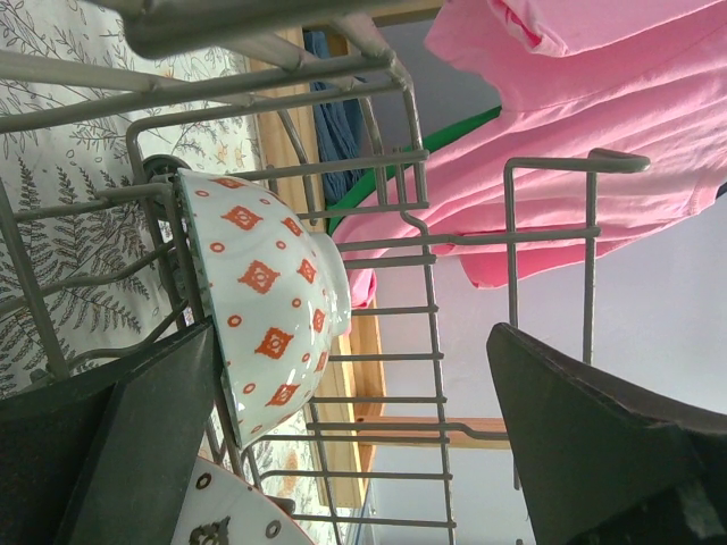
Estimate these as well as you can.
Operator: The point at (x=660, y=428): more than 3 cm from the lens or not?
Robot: Yes
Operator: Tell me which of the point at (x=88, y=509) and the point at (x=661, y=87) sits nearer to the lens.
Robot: The point at (x=88, y=509)
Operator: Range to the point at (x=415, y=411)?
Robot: 78.6 cm
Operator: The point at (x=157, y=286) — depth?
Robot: 25.6 cm
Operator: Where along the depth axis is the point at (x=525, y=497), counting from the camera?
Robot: 12.0 cm
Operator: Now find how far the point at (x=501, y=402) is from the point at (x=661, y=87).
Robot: 32.5 cm
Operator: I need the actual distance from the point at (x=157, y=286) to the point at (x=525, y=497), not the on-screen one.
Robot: 22.1 cm
